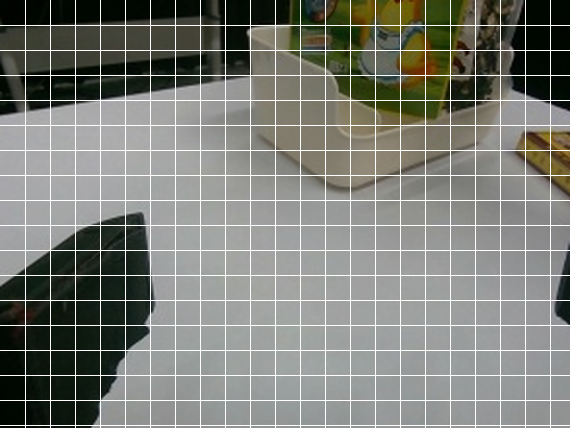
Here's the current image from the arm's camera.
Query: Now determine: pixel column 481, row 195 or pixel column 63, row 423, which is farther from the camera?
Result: Pixel column 481, row 195.
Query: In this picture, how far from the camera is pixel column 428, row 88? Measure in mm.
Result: 317 mm.
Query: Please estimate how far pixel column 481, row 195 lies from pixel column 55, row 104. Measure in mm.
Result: 1973 mm.
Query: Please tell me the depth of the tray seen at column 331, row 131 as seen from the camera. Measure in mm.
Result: 301 mm.
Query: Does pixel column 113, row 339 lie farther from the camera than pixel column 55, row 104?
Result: No.
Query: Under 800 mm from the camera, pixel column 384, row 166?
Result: Yes.
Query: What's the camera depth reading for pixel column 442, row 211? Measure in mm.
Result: 320 mm.
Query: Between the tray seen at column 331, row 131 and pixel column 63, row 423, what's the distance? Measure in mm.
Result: 263 mm.
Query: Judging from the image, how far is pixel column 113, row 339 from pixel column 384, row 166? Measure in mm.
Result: 284 mm.
